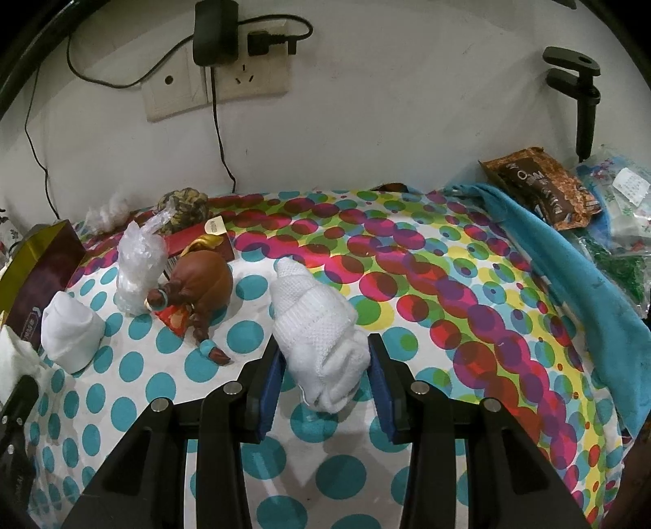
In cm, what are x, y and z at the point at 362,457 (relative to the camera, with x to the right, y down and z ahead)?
(1.9, 9.1, 10.2)

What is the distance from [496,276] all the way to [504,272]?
0.046 ft

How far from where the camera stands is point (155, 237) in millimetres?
145

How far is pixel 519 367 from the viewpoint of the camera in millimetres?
127

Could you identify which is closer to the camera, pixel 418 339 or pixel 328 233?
pixel 418 339

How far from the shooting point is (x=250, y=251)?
0.686 feet

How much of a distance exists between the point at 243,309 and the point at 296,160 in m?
0.184

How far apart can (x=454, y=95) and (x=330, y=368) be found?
29.8 cm

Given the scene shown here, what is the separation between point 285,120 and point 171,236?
16.5cm

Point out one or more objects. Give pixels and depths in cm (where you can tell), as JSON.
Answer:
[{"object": "clear plastic bag", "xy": [138, 269]}, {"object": "blue cloth", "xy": [569, 285]}, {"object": "brown-haired figurine", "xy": [199, 285], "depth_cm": 13.8}, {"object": "white knitted roll", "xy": [322, 326], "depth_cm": 9.5}]

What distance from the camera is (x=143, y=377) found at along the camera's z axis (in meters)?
0.125

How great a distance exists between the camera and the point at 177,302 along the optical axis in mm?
128

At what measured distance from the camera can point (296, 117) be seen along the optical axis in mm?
225

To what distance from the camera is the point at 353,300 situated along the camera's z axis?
0.173 m

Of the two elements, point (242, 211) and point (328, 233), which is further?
point (242, 211)

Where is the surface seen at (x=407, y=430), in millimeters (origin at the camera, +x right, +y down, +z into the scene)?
(25, 46, 62)

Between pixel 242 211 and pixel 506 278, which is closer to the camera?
pixel 506 278

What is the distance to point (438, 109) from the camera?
21.4cm
